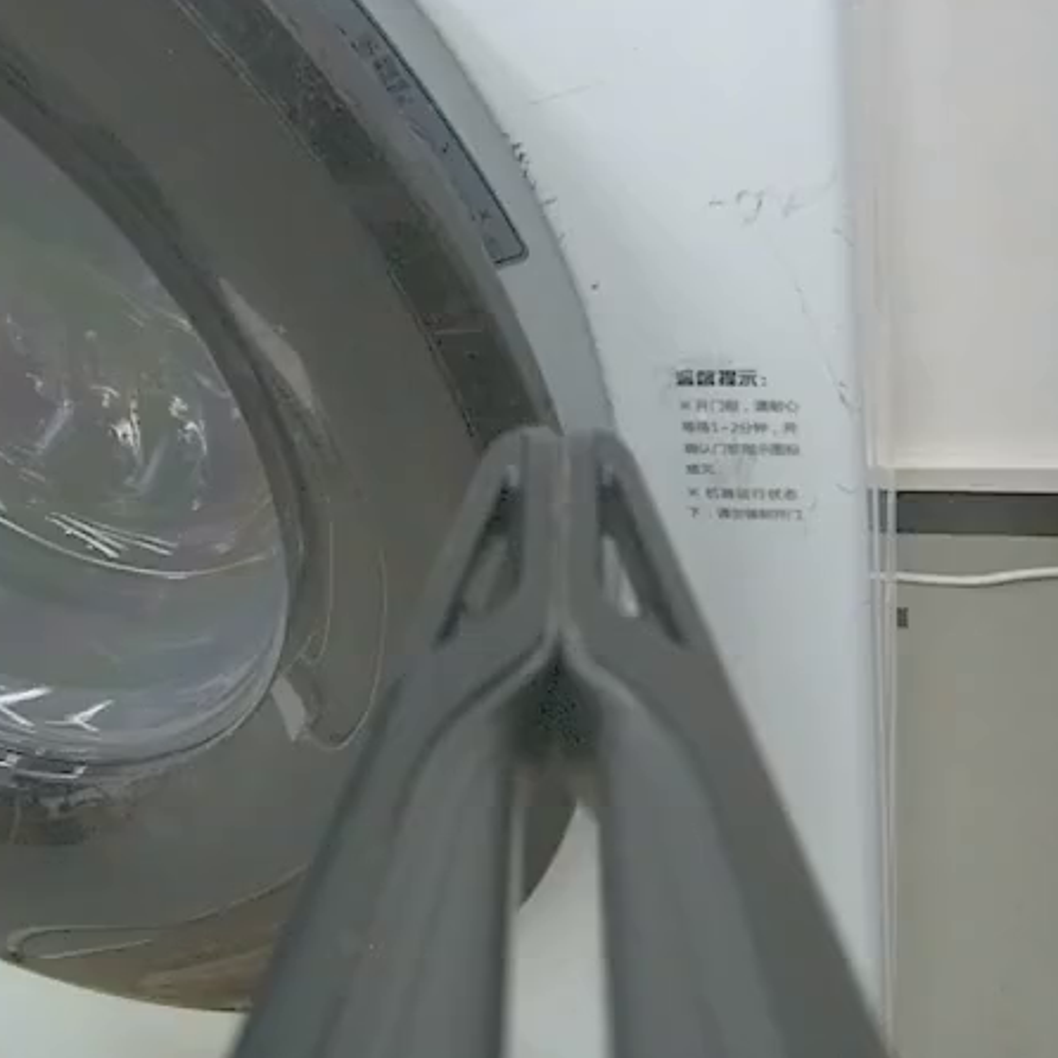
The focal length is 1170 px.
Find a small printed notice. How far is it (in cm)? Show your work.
Pixel: (734, 411)
Endpoints: (678, 444), (801, 440)
Apparent span = sqrt((801 - 678)^2 + (444 - 440)^2) = 123 px
Actual span: about 3.0 cm
Distance = focal length * actual span / apparent span = 1170 * 3.0 / 123 = 28.5 cm
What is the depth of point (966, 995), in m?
0.631
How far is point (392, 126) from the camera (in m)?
0.224
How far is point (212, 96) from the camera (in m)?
0.225
